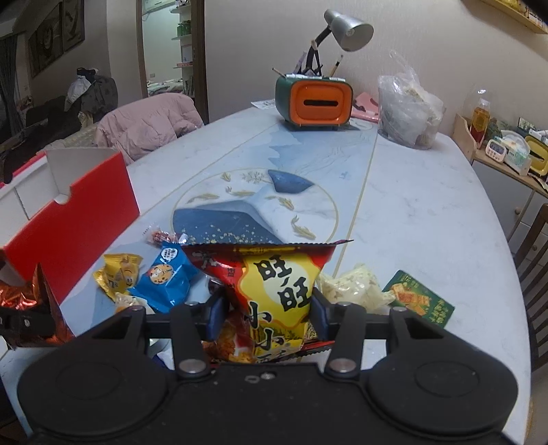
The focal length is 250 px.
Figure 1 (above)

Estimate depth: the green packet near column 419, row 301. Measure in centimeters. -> 23.0
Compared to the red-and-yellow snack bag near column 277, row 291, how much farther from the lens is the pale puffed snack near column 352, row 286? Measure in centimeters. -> 8.9
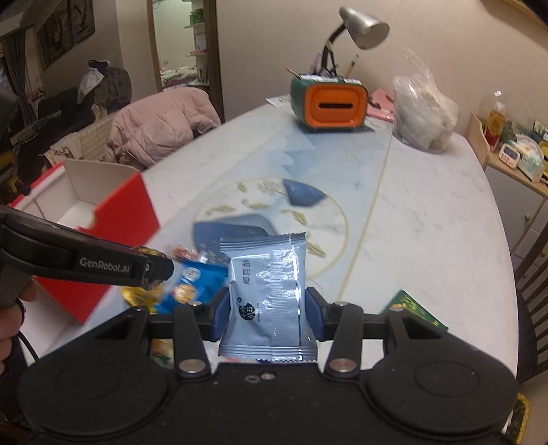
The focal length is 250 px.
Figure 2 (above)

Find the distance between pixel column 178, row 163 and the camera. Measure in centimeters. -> 54.6
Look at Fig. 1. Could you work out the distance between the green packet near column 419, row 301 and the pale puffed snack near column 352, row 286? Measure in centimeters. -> 9.4
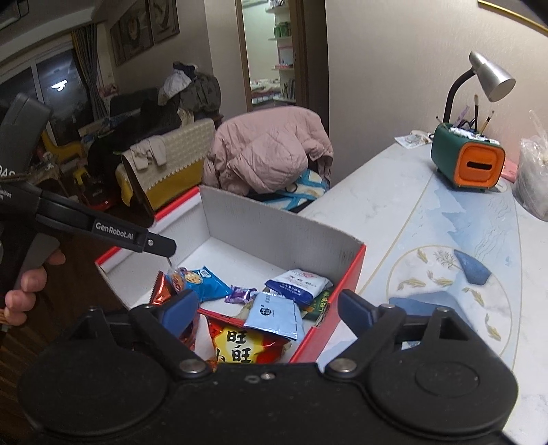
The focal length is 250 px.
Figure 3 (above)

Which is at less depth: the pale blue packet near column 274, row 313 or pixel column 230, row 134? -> pale blue packet near column 274, row 313
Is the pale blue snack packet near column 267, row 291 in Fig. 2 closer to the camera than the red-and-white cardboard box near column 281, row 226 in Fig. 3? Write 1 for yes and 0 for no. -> 1
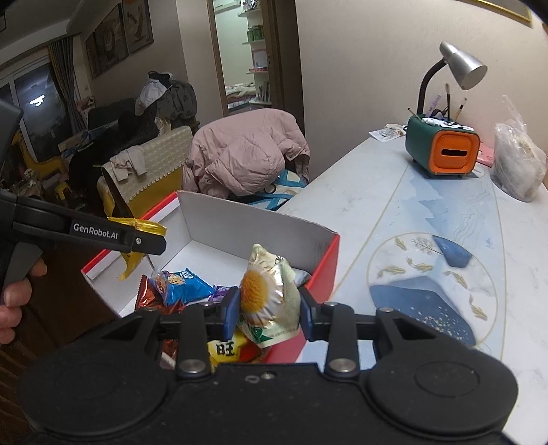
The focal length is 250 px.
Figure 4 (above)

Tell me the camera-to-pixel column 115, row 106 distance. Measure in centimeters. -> 236.0
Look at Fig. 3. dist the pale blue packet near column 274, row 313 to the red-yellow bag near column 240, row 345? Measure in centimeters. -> 4.8
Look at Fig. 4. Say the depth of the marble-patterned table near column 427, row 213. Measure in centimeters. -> 47.1
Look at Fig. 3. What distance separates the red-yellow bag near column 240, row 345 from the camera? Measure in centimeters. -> 23.2
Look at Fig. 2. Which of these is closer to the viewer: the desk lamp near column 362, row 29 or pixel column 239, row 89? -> desk lamp near column 362, row 29
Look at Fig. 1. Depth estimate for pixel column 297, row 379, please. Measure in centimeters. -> 5.3
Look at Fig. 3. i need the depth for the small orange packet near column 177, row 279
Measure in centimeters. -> 31.0
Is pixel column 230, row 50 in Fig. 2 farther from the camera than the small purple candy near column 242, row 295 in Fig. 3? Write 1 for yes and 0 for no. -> 1
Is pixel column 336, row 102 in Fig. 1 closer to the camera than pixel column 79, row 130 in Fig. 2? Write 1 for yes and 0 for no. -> 1
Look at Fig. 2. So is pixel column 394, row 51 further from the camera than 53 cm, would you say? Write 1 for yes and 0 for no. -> 1
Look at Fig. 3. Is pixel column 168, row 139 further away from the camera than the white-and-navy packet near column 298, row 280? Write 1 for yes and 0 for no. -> 1
